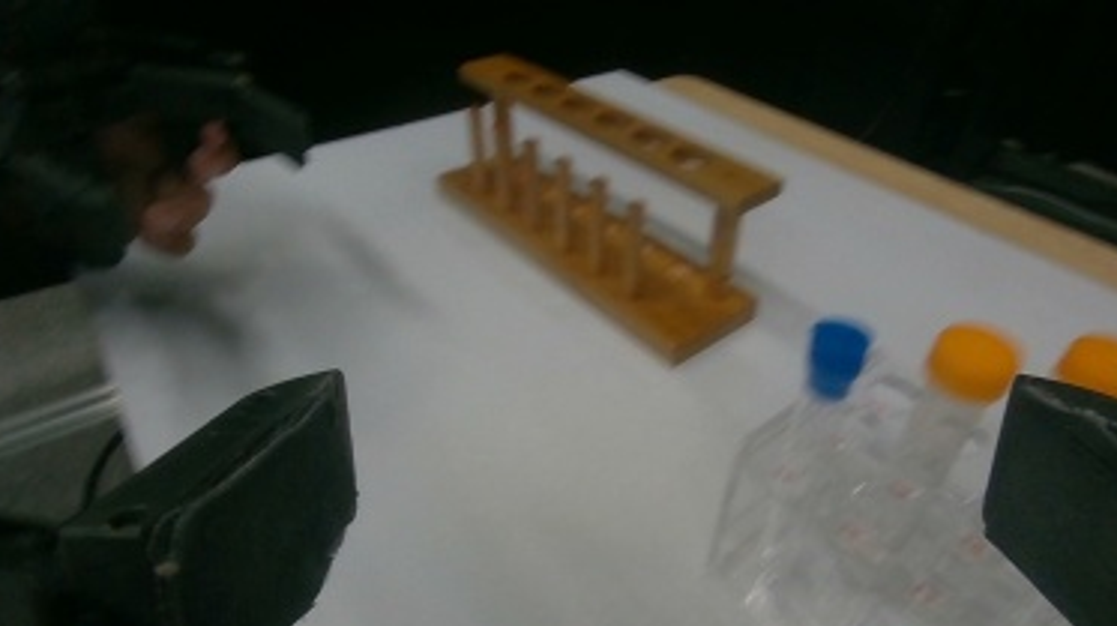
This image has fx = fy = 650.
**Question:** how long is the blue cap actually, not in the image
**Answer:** 2.2 centimetres

